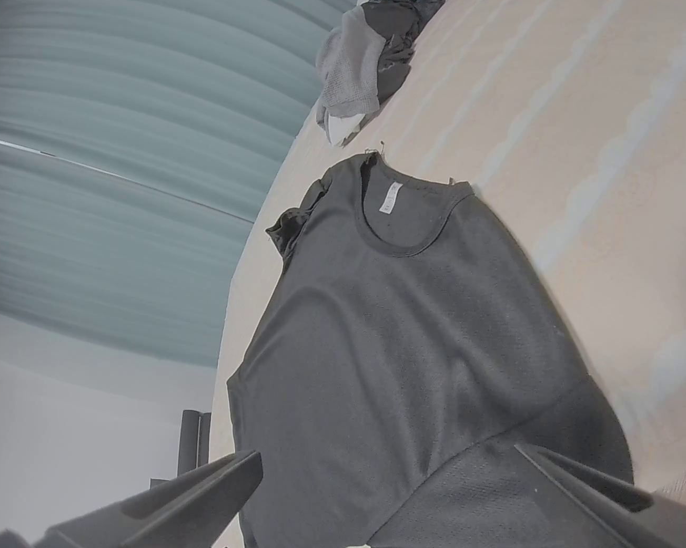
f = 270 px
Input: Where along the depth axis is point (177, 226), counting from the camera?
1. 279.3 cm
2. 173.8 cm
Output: 2
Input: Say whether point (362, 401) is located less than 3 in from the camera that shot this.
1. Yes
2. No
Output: 2
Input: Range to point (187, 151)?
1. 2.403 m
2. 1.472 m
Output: 2
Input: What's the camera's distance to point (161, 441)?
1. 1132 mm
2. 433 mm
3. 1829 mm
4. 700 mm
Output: 3
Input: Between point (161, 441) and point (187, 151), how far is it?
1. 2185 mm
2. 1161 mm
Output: 1
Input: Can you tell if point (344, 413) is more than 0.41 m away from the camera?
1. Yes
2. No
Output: 2
